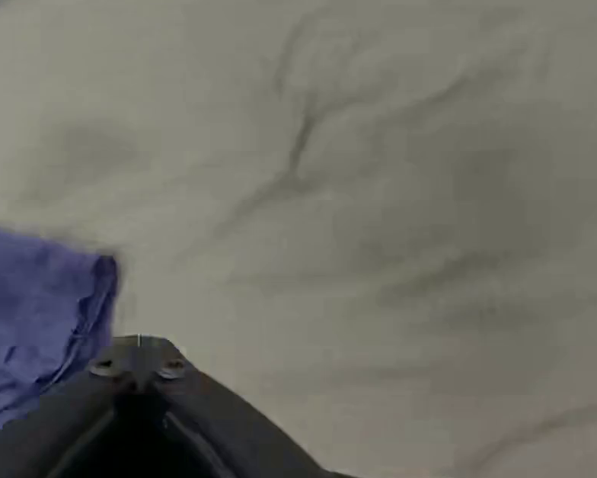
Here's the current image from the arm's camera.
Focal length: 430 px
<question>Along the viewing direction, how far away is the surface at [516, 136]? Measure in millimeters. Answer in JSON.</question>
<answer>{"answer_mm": 373}</answer>
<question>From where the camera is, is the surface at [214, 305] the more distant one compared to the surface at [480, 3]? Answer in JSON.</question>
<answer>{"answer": false}</answer>
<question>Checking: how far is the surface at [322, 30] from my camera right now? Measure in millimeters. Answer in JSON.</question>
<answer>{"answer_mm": 467}</answer>
